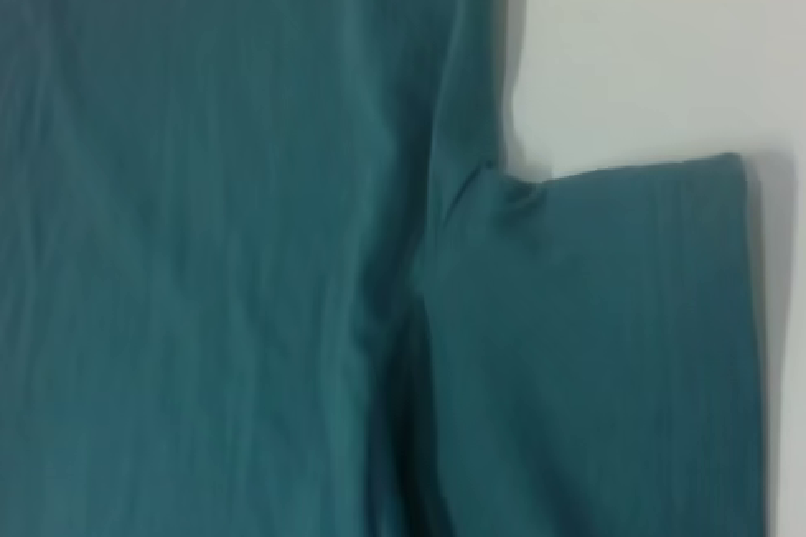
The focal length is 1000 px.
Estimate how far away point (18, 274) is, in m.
0.44
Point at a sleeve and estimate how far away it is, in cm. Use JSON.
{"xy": [589, 422], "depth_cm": 24.7}
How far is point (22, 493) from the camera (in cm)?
39.2
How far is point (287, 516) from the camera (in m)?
0.30
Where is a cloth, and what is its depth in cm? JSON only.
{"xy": [281, 432], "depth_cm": 31.0}
